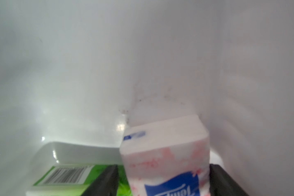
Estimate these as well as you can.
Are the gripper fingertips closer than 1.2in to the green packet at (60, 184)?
no

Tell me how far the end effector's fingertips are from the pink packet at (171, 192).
0.012m

